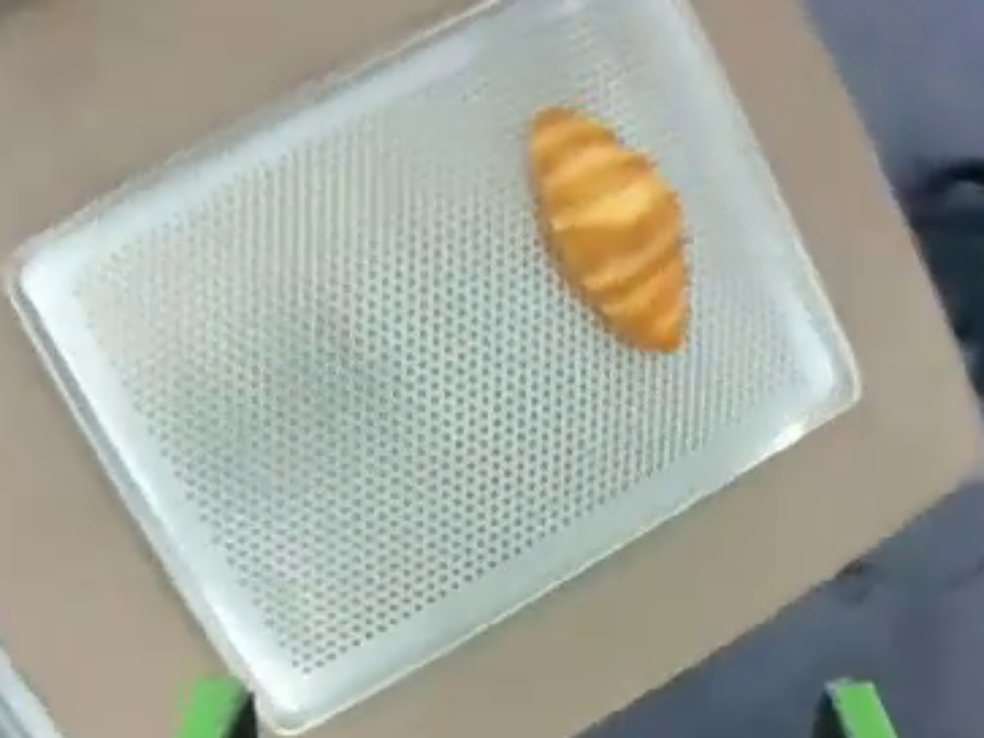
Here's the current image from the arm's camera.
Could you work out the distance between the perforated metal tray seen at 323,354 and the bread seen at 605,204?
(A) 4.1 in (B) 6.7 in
(B)
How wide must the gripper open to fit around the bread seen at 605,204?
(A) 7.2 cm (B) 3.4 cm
(A)
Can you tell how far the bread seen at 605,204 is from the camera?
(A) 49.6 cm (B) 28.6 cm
(A)
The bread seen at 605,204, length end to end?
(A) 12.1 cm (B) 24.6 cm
(A)
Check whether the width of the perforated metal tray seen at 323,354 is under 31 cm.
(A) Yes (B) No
(B)
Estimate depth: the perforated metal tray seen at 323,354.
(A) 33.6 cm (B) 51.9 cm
(B)
